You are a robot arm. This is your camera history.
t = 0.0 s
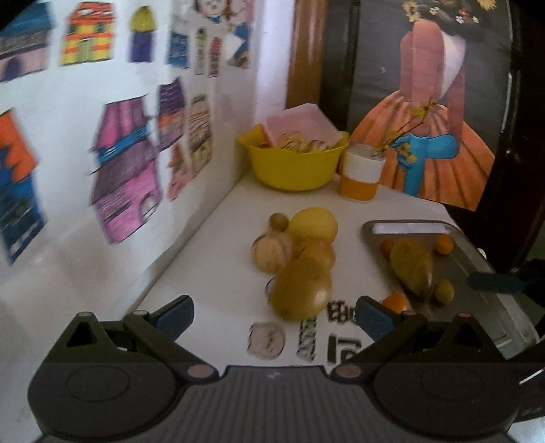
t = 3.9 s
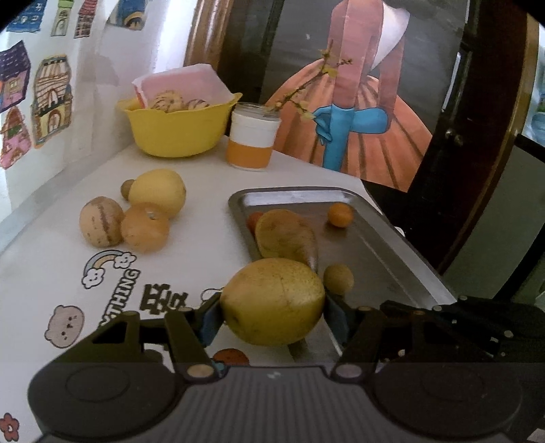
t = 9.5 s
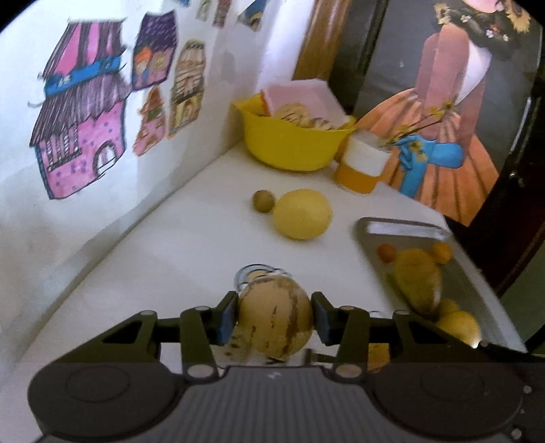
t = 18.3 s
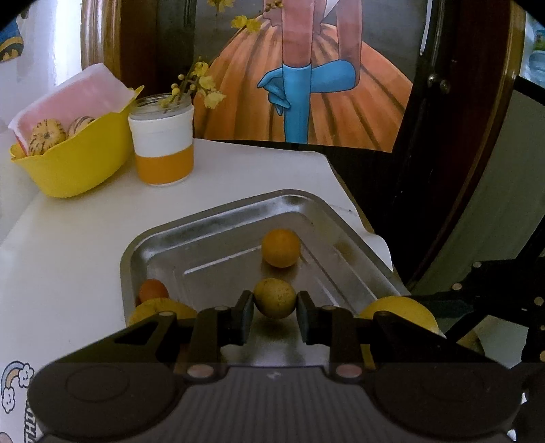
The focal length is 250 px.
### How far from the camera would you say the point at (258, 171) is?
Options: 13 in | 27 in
13 in

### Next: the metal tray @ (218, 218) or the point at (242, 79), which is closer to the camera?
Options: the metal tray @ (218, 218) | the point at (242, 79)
the metal tray @ (218, 218)

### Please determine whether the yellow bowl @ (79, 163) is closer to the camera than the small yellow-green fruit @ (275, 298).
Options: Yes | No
No

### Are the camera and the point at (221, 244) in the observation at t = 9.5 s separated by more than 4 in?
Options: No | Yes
Yes

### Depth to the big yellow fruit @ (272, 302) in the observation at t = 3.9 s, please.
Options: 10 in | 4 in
4 in

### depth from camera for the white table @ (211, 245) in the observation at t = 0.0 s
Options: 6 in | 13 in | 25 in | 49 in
13 in

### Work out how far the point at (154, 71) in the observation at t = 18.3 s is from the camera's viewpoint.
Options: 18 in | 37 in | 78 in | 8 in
18 in

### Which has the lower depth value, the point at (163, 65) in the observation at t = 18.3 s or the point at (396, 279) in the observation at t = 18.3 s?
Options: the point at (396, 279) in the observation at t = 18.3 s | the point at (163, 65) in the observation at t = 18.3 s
the point at (396, 279) in the observation at t = 18.3 s

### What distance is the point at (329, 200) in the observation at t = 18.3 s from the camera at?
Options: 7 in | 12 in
12 in

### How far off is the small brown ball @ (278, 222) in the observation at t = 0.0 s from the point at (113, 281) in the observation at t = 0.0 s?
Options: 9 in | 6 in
9 in

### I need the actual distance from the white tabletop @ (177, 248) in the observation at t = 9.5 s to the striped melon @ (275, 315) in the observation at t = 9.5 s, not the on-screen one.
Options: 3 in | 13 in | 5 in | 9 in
5 in

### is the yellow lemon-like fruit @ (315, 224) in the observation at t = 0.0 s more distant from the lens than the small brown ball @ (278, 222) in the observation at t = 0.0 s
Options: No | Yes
No

